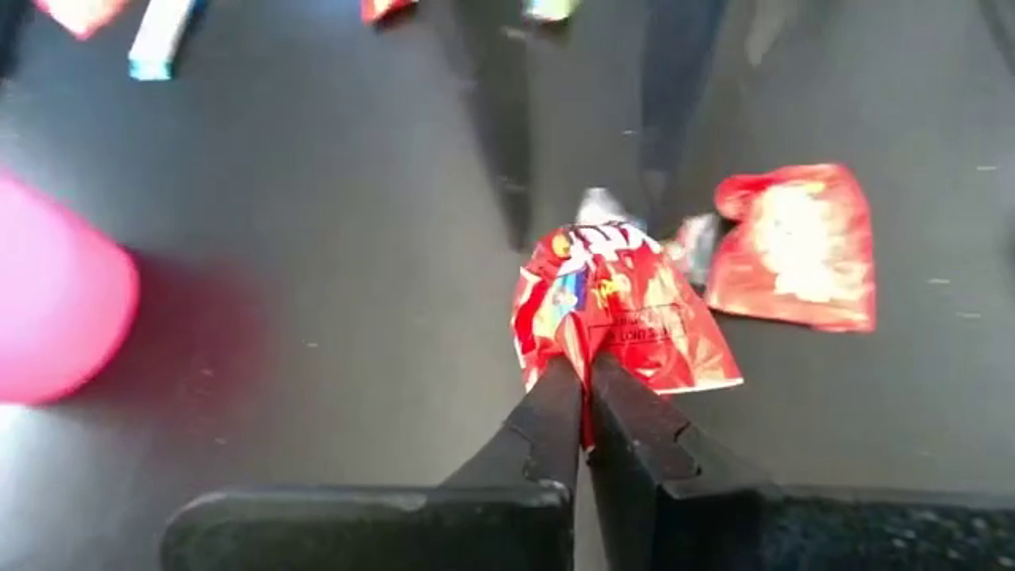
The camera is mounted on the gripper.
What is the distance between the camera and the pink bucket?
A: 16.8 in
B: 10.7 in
B: 10.7 in
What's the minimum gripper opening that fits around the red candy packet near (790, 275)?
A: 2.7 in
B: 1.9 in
A: 2.7 in
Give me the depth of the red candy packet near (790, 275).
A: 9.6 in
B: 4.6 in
A: 9.6 in
